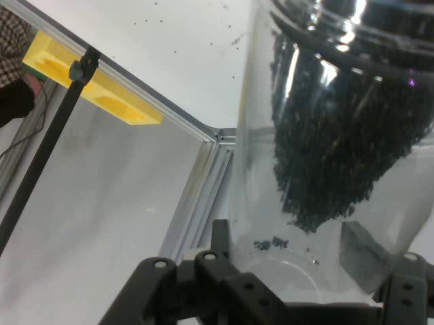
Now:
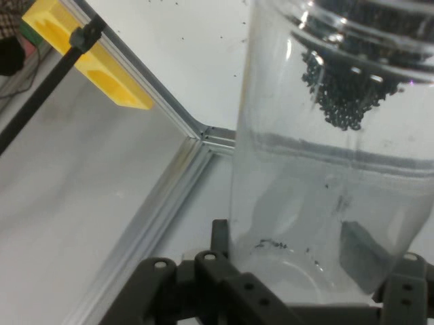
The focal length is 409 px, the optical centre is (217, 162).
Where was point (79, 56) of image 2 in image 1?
[82, 87]
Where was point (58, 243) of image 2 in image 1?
[102, 268]
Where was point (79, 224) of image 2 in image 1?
[118, 245]
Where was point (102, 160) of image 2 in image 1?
[127, 179]
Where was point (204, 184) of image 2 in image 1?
[229, 184]
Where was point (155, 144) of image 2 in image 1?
[174, 154]
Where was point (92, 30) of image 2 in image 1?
[88, 61]
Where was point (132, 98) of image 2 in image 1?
[142, 115]
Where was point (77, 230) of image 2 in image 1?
[117, 251]
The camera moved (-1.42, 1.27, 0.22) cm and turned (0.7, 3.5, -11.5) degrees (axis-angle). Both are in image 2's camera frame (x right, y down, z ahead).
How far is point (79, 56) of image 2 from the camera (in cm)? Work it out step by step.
Same point in image 1: (82, 87)
Lens distortion: small
Without the rotation = (82, 87) rotated by (-0.7, -3.5, 11.5) degrees = (72, 62)
Parallax in x = 72 - 79 = -7 px, too small to triangulate
Estimated depth: about 69.4 cm
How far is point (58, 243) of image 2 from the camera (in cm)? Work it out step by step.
Same point in image 1: (102, 268)
Lens distortion: small
Without the rotation = (102, 268) rotated by (-0.7, -3.5, 11.5) degrees = (54, 247)
Parallax in x = 54 - 58 = -4 px, too small to triangulate
Estimated depth: about 119.1 cm
